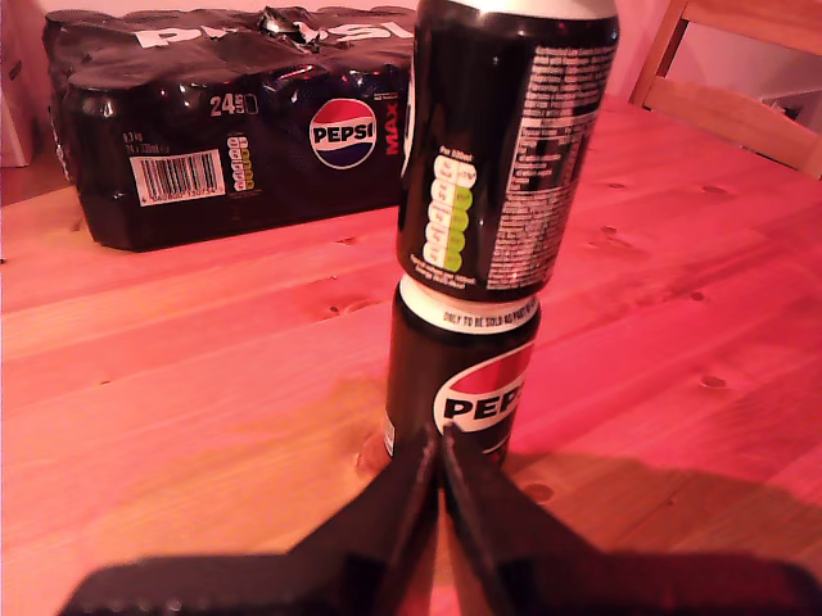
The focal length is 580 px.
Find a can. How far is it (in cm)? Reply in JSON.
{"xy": [509, 76], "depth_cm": 16.5}
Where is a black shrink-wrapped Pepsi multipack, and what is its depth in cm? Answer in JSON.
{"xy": [207, 122], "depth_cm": 41.9}
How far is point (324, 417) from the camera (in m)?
0.326
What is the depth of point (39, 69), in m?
0.569
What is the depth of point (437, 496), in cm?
11.8
